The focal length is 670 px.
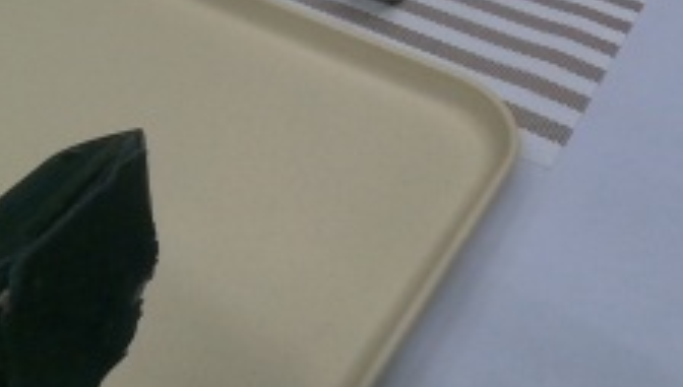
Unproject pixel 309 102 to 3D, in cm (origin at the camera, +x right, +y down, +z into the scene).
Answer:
(-1.1, -3.3, 23.7)

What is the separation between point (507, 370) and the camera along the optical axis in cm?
17.3

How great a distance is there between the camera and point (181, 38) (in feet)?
0.85

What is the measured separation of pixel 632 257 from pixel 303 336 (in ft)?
0.34

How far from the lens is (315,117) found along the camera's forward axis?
0.762ft

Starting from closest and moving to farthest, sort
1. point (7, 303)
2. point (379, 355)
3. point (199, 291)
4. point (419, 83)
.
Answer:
point (7, 303), point (379, 355), point (199, 291), point (419, 83)

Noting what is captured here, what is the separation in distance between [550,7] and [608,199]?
0.12 metres

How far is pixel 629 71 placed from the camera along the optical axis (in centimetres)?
26.6

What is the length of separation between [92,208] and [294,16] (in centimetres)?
19.6

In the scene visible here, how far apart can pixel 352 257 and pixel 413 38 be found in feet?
0.39

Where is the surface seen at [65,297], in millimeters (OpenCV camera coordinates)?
(-29, 11, 73)

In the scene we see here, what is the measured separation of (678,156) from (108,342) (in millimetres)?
212

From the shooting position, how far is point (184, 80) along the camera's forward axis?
243mm

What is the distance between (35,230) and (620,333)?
159 millimetres

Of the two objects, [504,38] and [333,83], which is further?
[504,38]

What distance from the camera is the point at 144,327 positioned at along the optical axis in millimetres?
175

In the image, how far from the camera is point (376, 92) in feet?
0.80

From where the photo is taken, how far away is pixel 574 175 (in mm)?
223

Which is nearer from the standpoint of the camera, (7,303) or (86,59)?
(7,303)

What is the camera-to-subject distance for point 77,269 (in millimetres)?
74

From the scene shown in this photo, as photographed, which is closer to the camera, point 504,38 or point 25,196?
point 25,196

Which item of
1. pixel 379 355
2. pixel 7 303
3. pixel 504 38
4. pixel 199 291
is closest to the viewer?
pixel 7 303

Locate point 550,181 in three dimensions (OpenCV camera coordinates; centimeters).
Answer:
(7.0, -0.4, 22.0)
